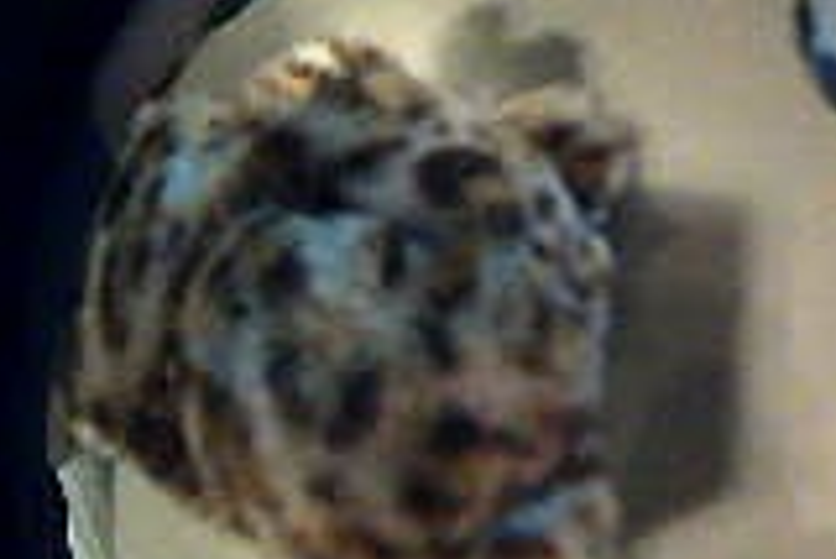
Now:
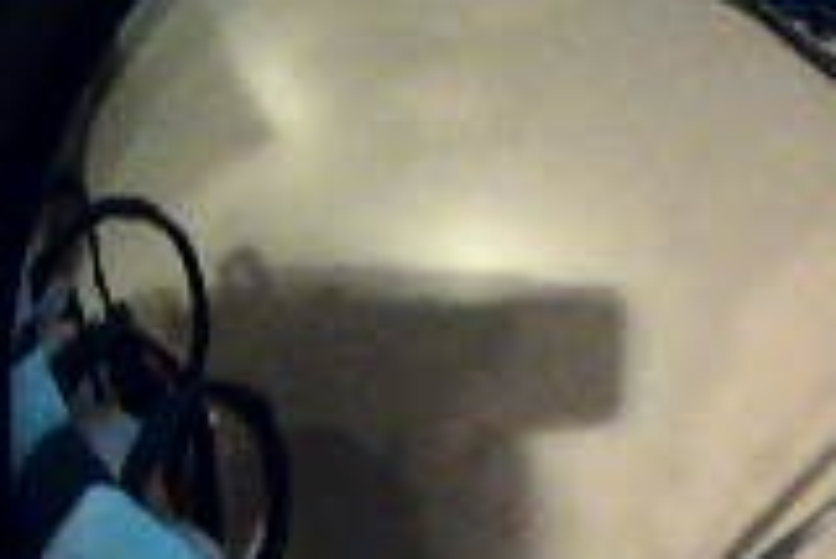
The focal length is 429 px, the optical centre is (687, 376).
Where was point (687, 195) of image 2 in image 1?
[813, 360]
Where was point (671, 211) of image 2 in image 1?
[794, 377]
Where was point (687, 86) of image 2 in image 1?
[833, 226]
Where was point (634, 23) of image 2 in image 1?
[784, 139]
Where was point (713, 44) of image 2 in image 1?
out of view
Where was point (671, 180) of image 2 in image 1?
[800, 342]
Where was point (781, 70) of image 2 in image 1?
out of view
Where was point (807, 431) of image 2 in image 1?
out of view
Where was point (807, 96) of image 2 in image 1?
out of view
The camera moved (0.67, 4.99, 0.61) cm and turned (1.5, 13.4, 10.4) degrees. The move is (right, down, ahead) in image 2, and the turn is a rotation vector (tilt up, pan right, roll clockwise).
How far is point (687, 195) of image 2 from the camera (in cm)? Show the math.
Match in image 1: (813, 360)
Lens distortion: too large to triangulate
Estimated depth ≈ 12.4 cm
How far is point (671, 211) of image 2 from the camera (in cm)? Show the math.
Match in image 1: (794, 377)
Lens distortion: small
With the camera's turn undone = (794, 377) rotated by (-1.5, -13.4, -10.4) degrees = (692, 378)
Parallax in y = 378 − 211 = 167 px
Pixels from centre = 378 − 376 = 2 px
Depth = (focal length × move down − pixels from centre × move ahead) ÷ parallax = (429 × 4.99 − 2 × 0.61) ÷ 167 = (2140.71 − 1.22) ÷ 167 = 2139.49 ÷ 167 = 12.8 cm
